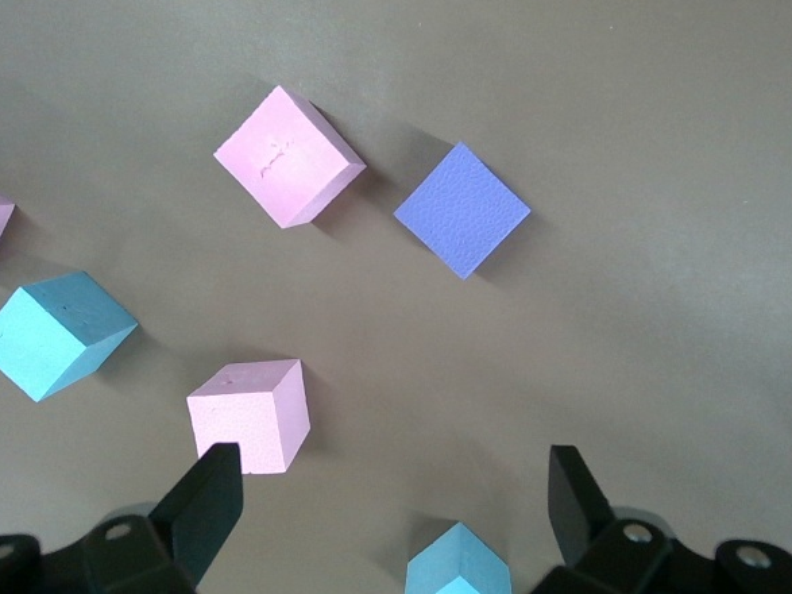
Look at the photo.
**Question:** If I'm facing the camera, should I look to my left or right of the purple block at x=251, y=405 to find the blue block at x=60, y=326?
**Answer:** Right.

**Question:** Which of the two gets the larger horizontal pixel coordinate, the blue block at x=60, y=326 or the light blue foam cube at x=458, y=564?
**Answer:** The light blue foam cube.

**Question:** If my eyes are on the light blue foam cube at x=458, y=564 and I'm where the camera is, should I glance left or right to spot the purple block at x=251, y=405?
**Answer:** Left.

